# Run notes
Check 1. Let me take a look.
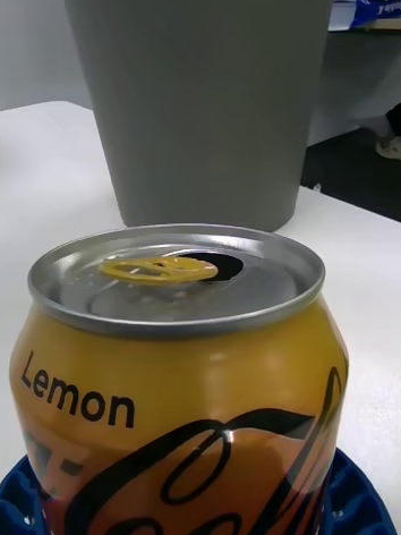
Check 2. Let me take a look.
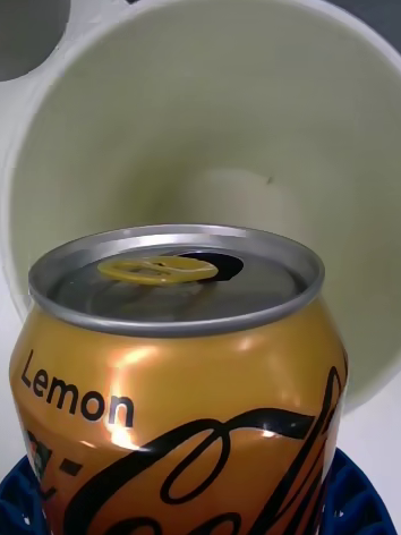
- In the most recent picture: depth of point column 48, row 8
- 409 millimetres
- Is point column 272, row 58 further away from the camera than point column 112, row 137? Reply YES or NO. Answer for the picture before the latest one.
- NO
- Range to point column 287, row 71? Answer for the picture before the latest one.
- 302 millimetres
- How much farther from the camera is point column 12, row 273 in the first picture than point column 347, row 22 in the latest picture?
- 138 millimetres
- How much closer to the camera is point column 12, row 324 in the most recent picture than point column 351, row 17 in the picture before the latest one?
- 1172 millimetres
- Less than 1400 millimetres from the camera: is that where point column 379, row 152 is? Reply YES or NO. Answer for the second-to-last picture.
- NO
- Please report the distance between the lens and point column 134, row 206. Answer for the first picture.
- 375 millimetres
